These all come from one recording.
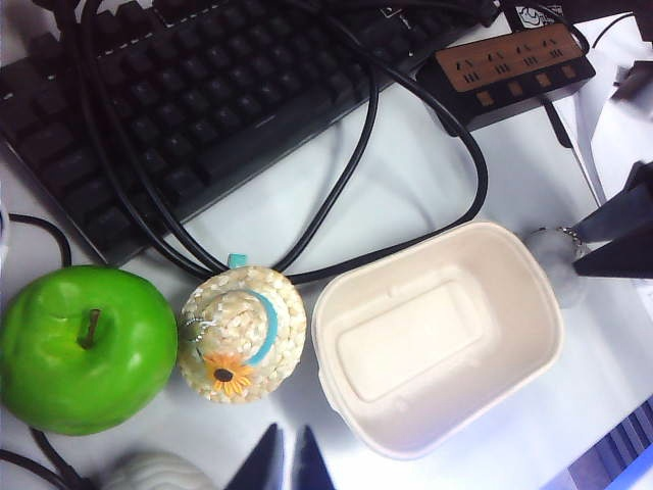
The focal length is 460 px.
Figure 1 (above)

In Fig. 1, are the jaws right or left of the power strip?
left
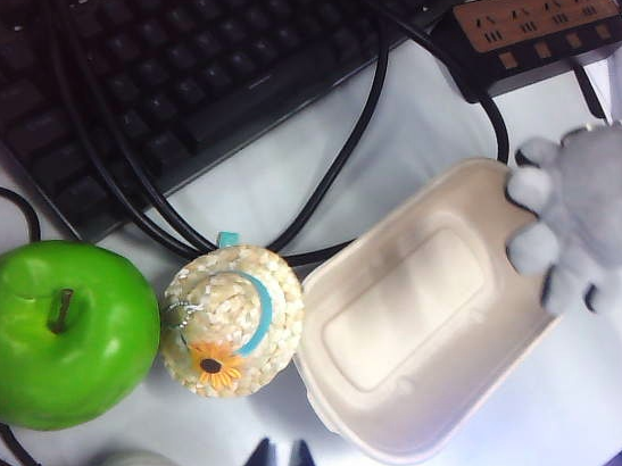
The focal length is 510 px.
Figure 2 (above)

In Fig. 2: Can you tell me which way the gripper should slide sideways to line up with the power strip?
right
